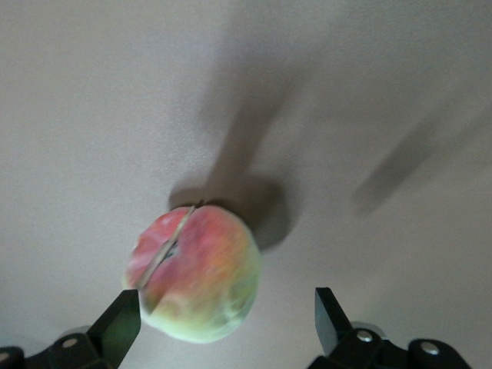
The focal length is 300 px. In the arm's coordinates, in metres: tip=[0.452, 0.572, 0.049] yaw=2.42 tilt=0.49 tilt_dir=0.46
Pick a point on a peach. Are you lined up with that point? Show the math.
Peach: at (195, 273)
Spot straight below the gripper: (228, 293)
Offset right in the image ≈ -0.013 m
Offset up in the image ≈ 0.025 m
Image right, in the arm's axes = (cos(yaw), sin(yaw)) = (cos(2.42), sin(2.42)) = (-0.751, 0.661)
Image up, in the arm's axes = (-sin(yaw), cos(yaw)) = (-0.661, -0.751)
Move = offset right * image right + offset up * image up = -0.013 * (-0.751, 0.661) + 0.025 * (-0.661, -0.751) = (-0.007, -0.027) m
Target = tip + move = (0.452, 0.572) + (-0.007, -0.027) = (0.445, 0.545) m
Length of the move = sqrt((-0.007)^2 + (-0.027)^2) = 0.028 m
Lined up (within 0.02 m)? 0.028 >= 0.02, so no
